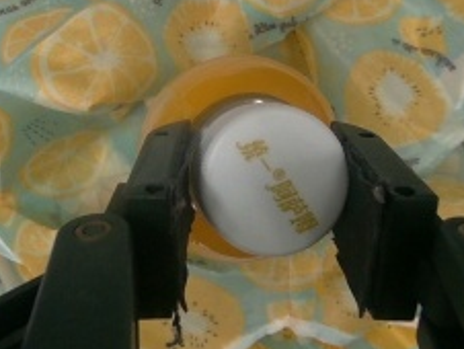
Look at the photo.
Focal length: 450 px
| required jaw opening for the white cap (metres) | 0.03 |
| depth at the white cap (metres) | 0.09 |
